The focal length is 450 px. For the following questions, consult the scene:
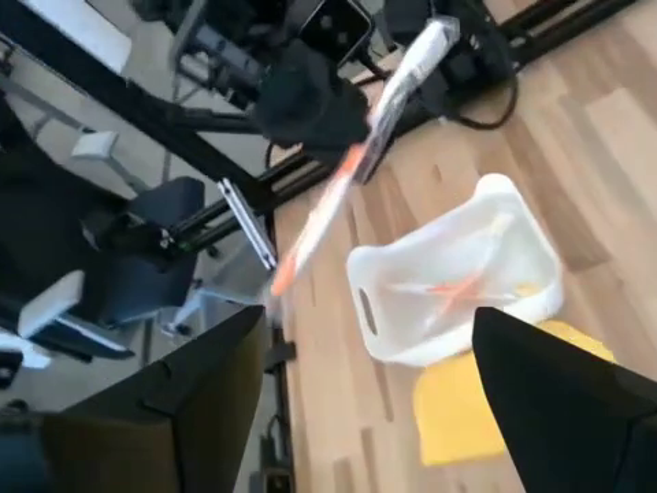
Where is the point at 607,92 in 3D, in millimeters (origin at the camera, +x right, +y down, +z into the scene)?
(311, -172, 490)

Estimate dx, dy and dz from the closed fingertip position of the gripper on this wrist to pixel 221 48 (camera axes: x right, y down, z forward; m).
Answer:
(-0.074, -0.136, 0.152)

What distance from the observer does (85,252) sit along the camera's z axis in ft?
4.87

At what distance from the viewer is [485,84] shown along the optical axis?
1.883ft

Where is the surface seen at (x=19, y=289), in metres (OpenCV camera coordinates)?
(-0.931, 0.130, 1.318)

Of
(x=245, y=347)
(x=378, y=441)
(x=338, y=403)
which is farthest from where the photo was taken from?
(x=338, y=403)

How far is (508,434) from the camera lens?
3.48 inches

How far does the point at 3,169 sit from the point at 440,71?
1.40 m

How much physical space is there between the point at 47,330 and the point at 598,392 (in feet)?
5.03

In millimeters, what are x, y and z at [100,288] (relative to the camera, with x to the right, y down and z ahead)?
(-764, 140, 1473)

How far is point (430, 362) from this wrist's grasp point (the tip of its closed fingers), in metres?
0.38

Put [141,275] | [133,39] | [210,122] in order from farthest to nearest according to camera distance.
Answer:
[133,39] → [141,275] → [210,122]

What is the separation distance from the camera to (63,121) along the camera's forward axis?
139.82 inches

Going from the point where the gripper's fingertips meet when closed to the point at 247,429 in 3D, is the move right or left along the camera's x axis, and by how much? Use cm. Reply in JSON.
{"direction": "left", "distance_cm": 2.7}

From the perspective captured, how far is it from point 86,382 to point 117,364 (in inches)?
10.09

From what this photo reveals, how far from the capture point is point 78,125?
3.49 metres

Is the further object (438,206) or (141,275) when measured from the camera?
(141,275)

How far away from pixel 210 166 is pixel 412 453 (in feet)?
1.50

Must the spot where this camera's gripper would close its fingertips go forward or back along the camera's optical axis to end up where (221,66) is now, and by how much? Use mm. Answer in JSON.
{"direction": "forward", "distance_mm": 159}

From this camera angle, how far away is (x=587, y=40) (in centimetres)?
53.3

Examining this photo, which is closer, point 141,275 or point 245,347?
point 245,347

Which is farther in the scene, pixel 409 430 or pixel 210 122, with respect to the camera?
pixel 210 122

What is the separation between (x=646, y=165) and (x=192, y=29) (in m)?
0.44

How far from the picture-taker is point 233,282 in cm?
187.4

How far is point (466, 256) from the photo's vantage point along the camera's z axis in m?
0.49

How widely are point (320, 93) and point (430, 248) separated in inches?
11.09

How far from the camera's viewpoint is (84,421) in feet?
0.13
